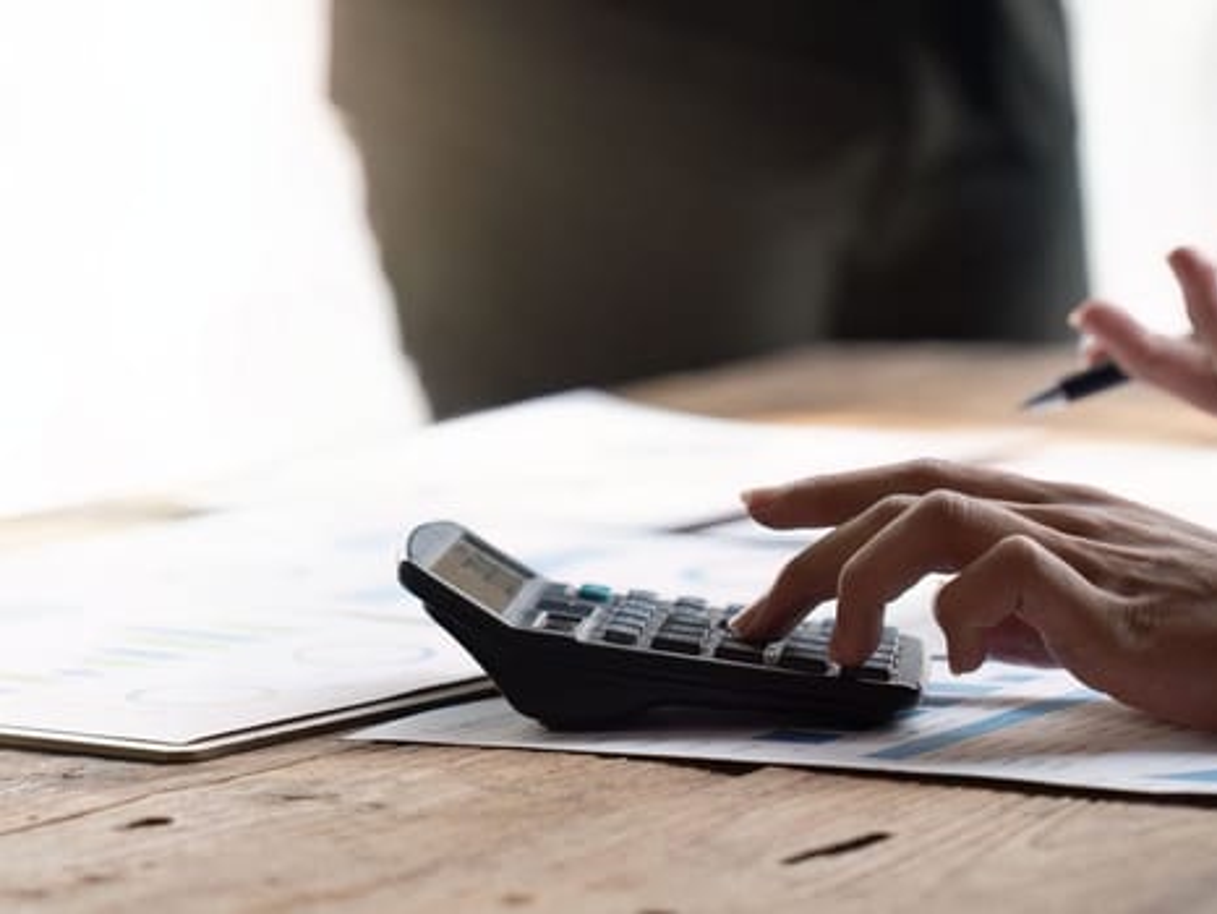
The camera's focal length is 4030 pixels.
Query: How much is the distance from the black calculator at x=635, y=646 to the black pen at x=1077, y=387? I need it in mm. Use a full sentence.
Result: The vector from the black calculator at x=635, y=646 to the black pen at x=1077, y=387 has a length of 404 millimeters.
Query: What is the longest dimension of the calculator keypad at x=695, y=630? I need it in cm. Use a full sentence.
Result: The estimated length of the calculator keypad at x=695, y=630 is 10.1 centimeters.
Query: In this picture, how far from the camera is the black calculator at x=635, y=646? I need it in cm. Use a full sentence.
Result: The black calculator at x=635, y=646 has a depth from the camera of 110.0 centimeters.
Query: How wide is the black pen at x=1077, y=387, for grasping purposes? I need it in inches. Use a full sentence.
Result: The black pen at x=1077, y=387 has a width of 0.4 inches.
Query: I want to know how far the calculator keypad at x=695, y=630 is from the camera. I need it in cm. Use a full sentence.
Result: The distance from the camera to the calculator keypad at x=695, y=630 is 111.8 centimeters.
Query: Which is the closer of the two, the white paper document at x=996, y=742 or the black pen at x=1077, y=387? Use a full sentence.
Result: In the comparison between the white paper document at x=996, y=742 and the black pen at x=1077, y=387, the closer to the camera is the white paper document.
